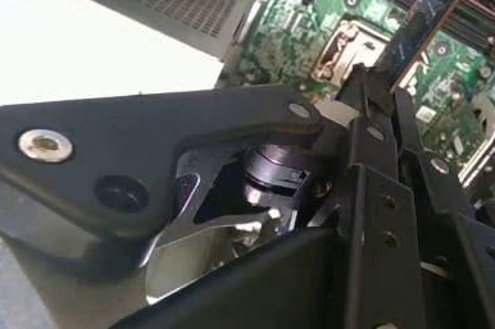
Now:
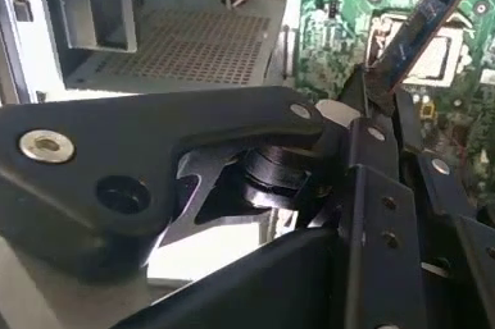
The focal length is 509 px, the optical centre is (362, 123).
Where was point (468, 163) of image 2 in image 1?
hidden
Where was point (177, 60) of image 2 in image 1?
out of view
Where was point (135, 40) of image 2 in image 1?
out of view
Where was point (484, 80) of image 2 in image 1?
[418, 115]
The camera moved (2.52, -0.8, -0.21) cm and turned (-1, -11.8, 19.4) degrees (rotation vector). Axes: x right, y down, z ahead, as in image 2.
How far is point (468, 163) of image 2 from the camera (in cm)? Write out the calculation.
In image 1: hidden, so can't triangulate
Estimated depth: about 42.3 cm
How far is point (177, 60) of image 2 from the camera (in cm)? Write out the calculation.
In image 1: out of view, so can't triangulate
Estimated depth: about 25.2 cm
